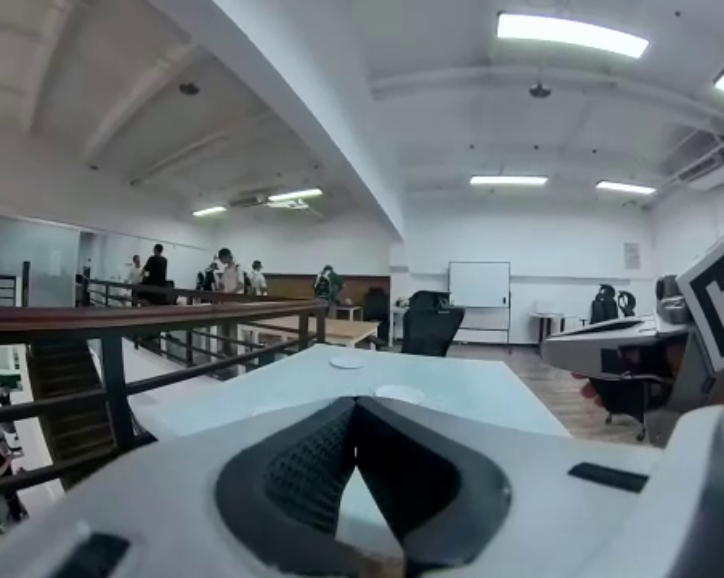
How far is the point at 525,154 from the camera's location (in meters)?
3.348

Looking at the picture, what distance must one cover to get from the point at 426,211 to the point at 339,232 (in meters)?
2.080

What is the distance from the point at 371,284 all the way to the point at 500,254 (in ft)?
9.257

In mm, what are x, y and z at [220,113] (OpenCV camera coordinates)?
(-2025, -2542, 2680)

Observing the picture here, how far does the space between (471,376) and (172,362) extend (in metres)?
3.176

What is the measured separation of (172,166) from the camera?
3650mm

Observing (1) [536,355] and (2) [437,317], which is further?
(1) [536,355]

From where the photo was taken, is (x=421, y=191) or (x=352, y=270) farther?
(x=352, y=270)

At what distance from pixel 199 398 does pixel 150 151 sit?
538.8 cm

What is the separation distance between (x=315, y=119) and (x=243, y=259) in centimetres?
599.3

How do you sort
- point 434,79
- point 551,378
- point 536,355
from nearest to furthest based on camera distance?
point 434,79 < point 551,378 < point 536,355

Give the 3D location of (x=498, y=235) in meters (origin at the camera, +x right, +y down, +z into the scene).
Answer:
(2.816, -1.088, 4.564)

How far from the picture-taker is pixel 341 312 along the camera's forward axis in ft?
17.812

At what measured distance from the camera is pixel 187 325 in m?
0.691

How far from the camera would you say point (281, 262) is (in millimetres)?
6088

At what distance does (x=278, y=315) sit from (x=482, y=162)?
437.9cm

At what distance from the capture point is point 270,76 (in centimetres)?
92.6

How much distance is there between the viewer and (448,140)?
3.335 meters

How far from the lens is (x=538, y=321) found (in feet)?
14.266

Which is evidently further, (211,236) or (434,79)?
(211,236)

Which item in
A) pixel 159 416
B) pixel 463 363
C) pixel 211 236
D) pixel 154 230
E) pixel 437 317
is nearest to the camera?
pixel 159 416

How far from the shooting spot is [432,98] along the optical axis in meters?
2.477

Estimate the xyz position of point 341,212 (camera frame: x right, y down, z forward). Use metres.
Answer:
(-0.501, -1.859, 5.683)
